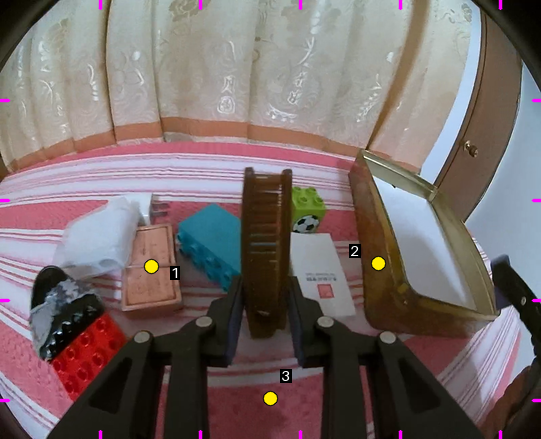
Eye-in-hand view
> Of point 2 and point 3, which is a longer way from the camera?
Point 2 is more distant.
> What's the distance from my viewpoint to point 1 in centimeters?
I'd say 12.7 cm.
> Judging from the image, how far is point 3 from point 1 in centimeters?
approx 11.7 cm
